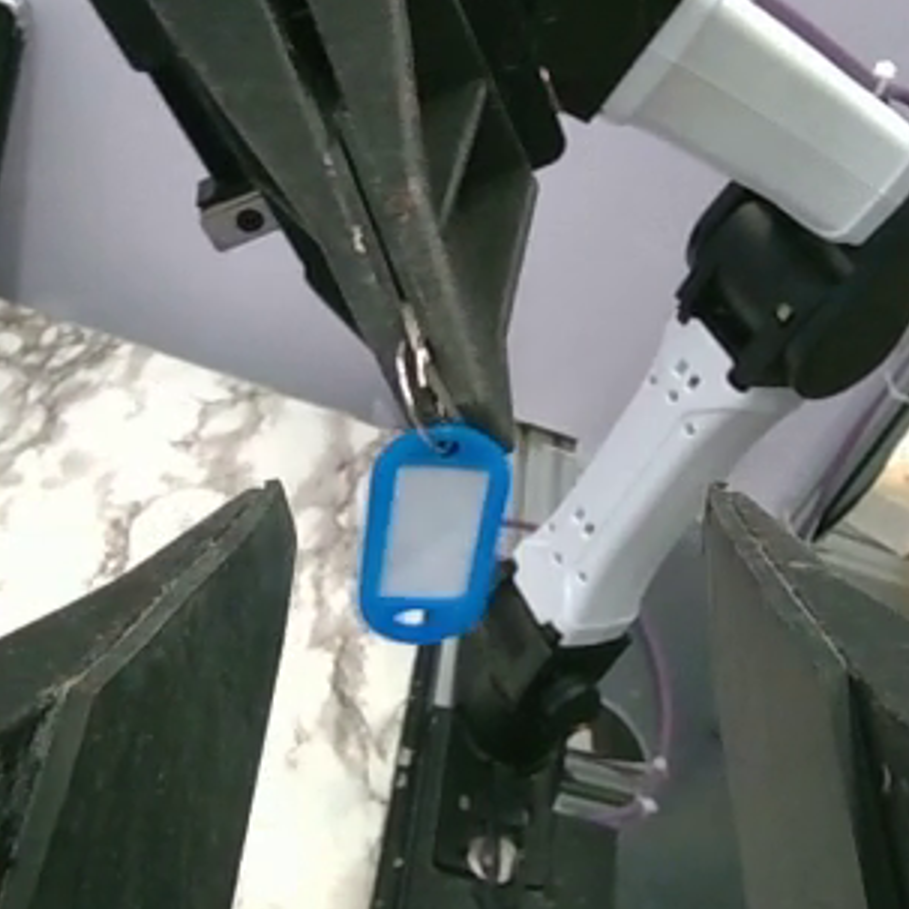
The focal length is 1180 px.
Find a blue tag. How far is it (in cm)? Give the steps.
Position in the image: (439, 484)
Opposite edges: (367, 526), (495, 542)
Apparent size = √((495 − 367)² + (542 − 526)²) = 129 px
True size ≈ 2.1 cm
Depth = focal length × true size ÷ apparent size = 1180 × 2.1 ÷ 129 = 19.2 cm
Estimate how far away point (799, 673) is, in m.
0.10
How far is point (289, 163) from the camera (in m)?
0.19
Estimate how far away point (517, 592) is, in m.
0.66
